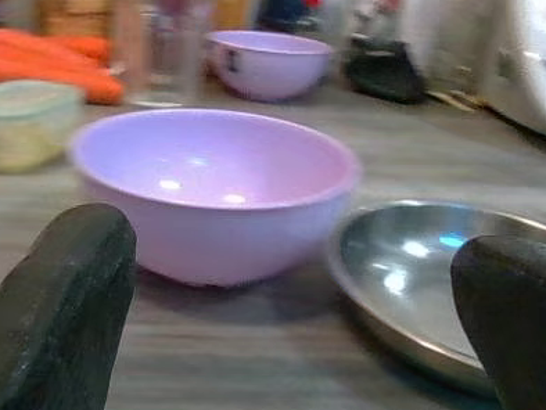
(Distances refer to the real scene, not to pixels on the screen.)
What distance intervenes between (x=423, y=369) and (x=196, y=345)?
0.095 metres

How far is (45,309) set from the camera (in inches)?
2.60

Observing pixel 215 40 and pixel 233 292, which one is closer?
pixel 233 292

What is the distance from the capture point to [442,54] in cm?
74.9

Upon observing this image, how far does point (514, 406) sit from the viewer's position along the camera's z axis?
3.39 inches

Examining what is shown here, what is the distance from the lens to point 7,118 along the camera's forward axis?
0.361 meters

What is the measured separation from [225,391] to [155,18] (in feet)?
1.066

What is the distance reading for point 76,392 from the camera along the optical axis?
0.231 ft

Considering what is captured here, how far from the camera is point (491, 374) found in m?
0.094

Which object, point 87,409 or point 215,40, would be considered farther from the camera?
point 215,40

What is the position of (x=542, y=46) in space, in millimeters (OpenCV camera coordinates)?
(263, -155, 548)

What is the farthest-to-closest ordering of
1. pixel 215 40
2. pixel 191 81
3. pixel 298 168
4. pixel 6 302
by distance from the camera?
pixel 215 40, pixel 191 81, pixel 298 168, pixel 6 302

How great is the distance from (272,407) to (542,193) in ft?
1.118

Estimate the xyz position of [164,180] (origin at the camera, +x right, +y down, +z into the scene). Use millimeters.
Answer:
(-63, -14, 324)

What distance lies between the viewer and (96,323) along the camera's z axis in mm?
78

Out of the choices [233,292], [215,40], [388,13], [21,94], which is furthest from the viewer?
[388,13]

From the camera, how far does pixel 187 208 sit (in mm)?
223

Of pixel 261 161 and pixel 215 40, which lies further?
pixel 215 40

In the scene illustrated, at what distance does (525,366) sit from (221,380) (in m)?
0.159

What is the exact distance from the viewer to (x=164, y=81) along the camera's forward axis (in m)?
0.471

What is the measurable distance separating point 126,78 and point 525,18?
0.393 meters

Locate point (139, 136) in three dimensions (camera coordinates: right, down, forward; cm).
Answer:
(-7.6, -3.9, 31.7)

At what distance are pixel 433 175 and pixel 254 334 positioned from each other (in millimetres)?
272
